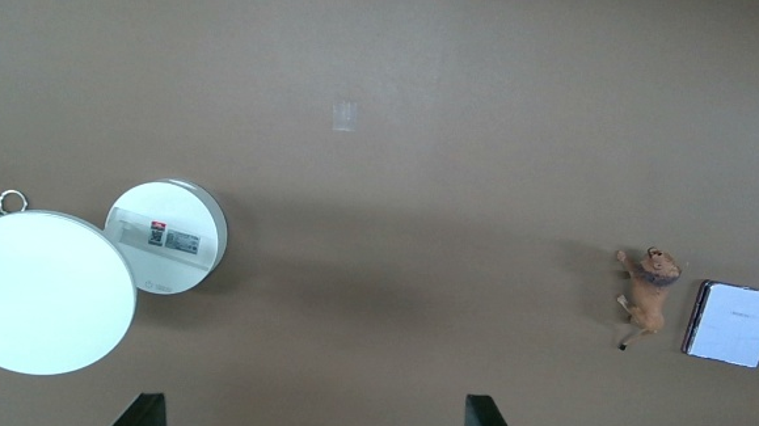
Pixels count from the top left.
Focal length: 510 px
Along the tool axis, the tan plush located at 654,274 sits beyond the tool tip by 32.4 cm.
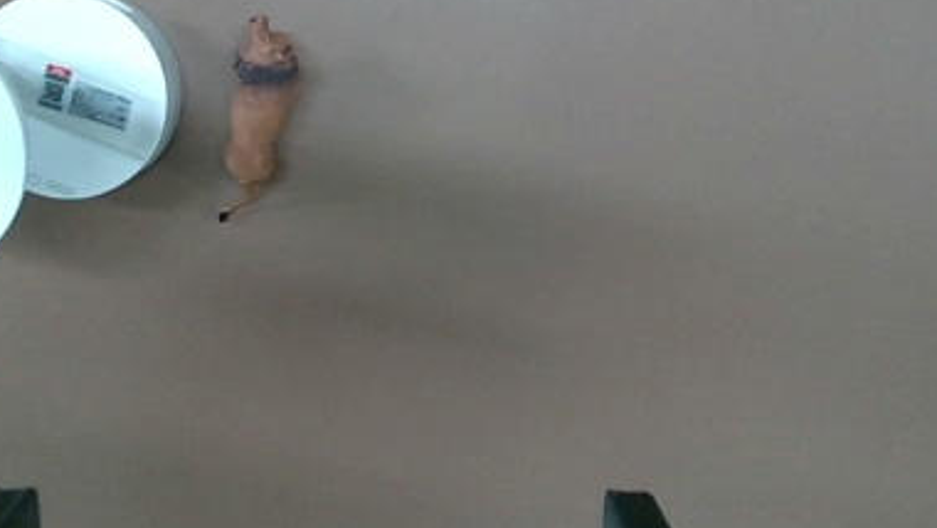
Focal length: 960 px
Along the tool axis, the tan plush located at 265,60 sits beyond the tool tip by 33.0 cm.
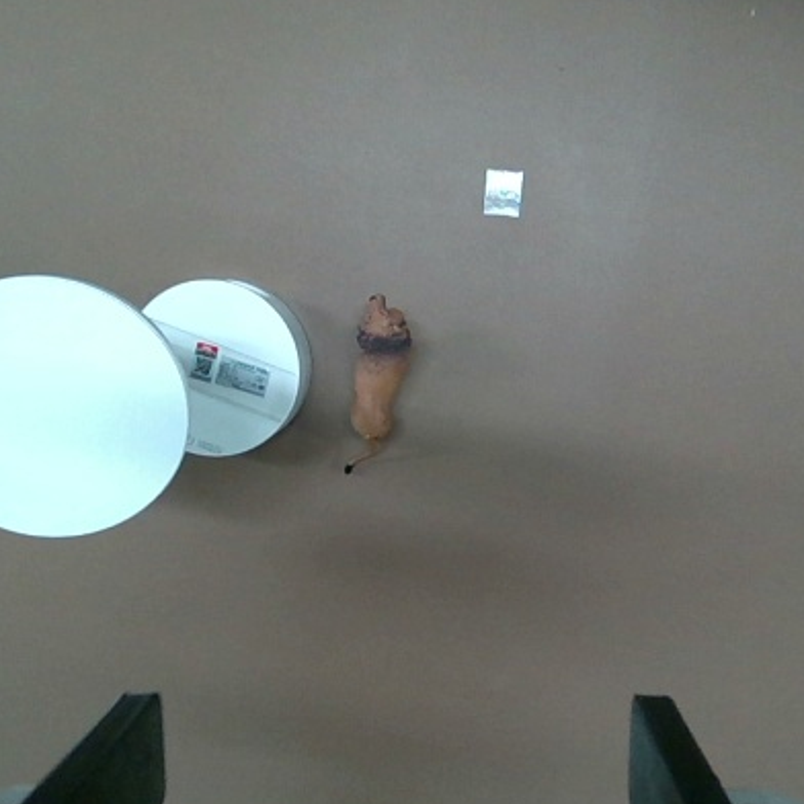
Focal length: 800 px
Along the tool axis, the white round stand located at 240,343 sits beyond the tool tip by 36.5 cm.
